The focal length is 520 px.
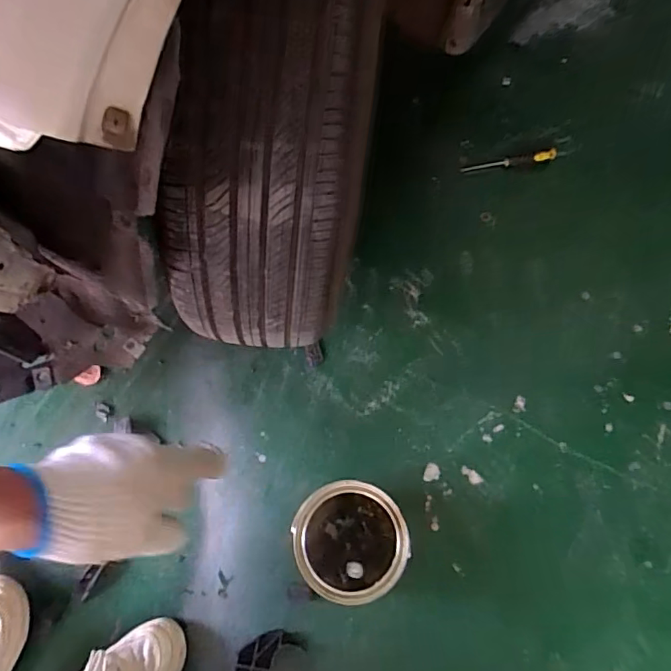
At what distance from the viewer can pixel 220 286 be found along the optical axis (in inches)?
22.62

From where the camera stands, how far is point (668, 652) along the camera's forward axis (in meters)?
0.80

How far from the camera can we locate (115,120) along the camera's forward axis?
317 mm

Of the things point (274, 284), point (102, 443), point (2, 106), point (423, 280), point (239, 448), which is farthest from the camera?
point (423, 280)

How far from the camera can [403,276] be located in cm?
104.2

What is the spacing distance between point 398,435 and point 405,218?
459 millimetres

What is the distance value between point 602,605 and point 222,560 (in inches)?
24.28

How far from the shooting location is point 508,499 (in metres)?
0.89

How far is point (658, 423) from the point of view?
92.9 centimetres

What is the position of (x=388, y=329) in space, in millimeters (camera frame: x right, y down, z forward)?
(103, -11, 1001)

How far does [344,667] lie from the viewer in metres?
0.81

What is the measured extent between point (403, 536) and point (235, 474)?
337 millimetres

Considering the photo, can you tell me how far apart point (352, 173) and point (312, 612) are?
688 mm

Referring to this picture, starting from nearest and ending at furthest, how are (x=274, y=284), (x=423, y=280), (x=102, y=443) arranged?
(x=102, y=443) < (x=274, y=284) < (x=423, y=280)

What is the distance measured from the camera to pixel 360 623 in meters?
0.83

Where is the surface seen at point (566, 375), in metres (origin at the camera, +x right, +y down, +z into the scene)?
(0.431, 0.075, 0.961)

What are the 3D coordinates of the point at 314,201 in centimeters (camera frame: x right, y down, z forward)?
(-2.0, -13.1, 50.5)

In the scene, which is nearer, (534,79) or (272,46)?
(272,46)

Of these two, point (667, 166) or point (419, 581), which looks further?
point (667, 166)

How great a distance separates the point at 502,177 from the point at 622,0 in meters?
0.55

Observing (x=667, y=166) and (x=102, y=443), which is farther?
(x=667, y=166)

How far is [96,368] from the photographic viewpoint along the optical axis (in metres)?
0.97

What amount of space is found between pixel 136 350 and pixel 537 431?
0.70 m
